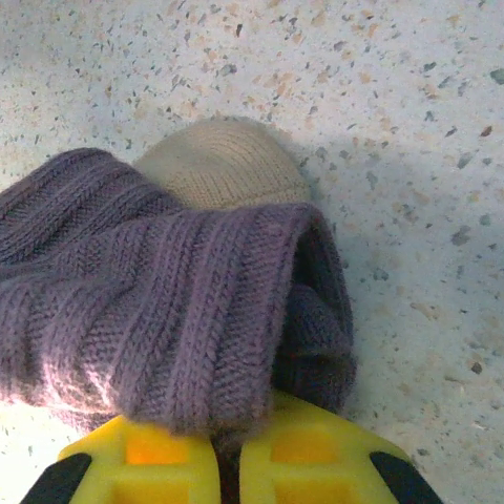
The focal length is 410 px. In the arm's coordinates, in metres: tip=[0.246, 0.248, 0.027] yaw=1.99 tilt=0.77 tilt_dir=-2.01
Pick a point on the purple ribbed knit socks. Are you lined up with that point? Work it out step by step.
Purple ribbed knit socks: at (118, 315)
Where the gripper would land if lowered straight down: (271, 390)
Offset right in the image ~ -0.002 m
Offset up in the image ~ 0.023 m
Image right, in the arm's axes = (cos(yaw), sin(yaw)) = (cos(1.99), sin(1.99)) = (-0.407, 0.913)
Image up, in the arm's axes = (-sin(yaw), cos(yaw)) = (-0.913, -0.407)
Move = offset right * image right + offset up * image up = -0.002 * (-0.407, 0.913) + 0.023 * (-0.913, -0.407) = (-0.020, -0.011) m
Goal = tip + move = (0.246, 0.248) + (-0.020, -0.011) = (0.226, 0.237) m
Distance to move = sqrt((-0.020)**2 + (-0.011)**2) = 0.023 m
Lined up (within 0.02 m)? 0.023 >= 0.02, so no
